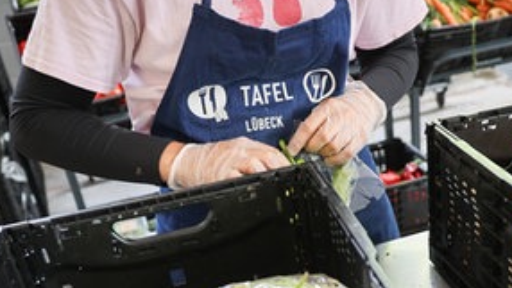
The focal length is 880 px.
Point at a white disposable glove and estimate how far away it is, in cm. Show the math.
Location: (222, 161)
Edge pixels: (170, 170), (281, 152)
Size in the image = √((281 − 170)² + (170 − 152)²) = 112 px
Real size ≈ 15.4 cm
Distance = focal length × real size ÷ size in the image = 880 × 15.4 ÷ 112 = 121.0 cm
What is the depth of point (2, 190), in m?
2.597
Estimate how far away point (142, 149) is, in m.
1.258
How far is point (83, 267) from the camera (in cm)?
110.1
